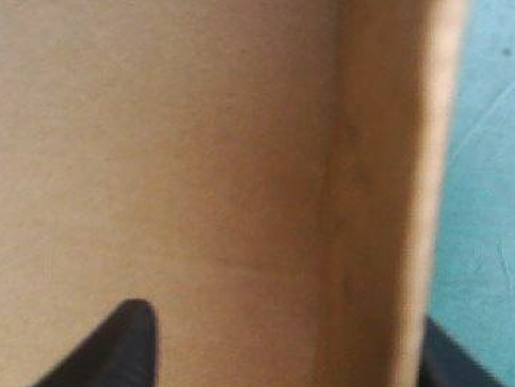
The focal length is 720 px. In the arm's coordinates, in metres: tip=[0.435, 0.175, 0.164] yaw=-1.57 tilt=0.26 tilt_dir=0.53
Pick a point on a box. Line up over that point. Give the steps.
Box: pixel (102, 77)
Going straight down, the gripper lands at: (300, 248)
Error right in the picture ≈ -0.054 m
Error up in the picture ≈ 0.044 m
Picture right, in the arm's axes = (cos(yaw), sin(yaw)) = (cos(-1.57), sin(-1.57)) = (0.001, -1.000)
Picture up, in the arm's axes = (-sin(yaw), cos(yaw)) = (1.000, 0.001)
Move = error right * picture right + error up * picture up = -0.054 * (0.001, -1.000) + 0.044 * (1.000, 0.001) = (0.044, 0.054) m
New position = tip + move = (0.435, 0.175) + (0.044, 0.054) = (0.479, 0.229) m
Distance to move = sqrt(0.044^2 + 0.054^2) = 0.070 m
Lined up already (within 0.02 m)? 0.070 >= 0.02, so no
